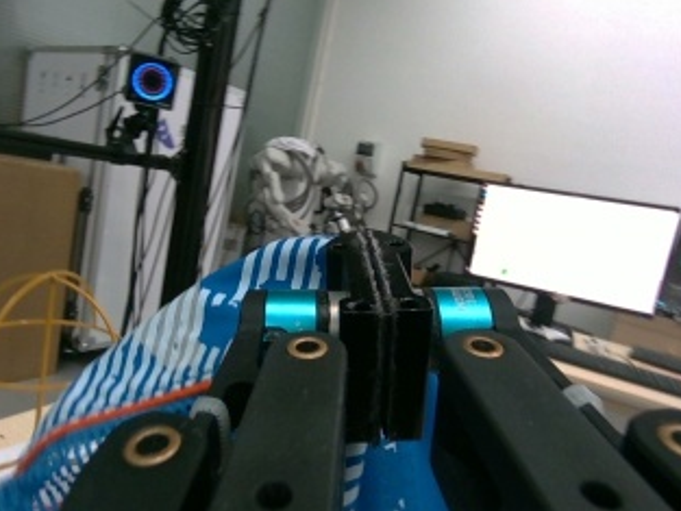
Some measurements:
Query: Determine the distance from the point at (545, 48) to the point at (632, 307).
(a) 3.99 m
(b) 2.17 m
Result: b
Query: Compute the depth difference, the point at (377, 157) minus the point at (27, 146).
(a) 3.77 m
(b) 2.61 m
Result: b
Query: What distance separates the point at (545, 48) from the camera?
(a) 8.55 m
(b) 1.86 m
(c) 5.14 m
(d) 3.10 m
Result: d
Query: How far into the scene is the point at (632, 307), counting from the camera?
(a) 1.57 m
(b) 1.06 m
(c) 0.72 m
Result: a
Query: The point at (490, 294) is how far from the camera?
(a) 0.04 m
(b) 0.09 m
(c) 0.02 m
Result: b
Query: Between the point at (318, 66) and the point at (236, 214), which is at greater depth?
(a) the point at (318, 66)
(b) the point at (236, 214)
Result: a
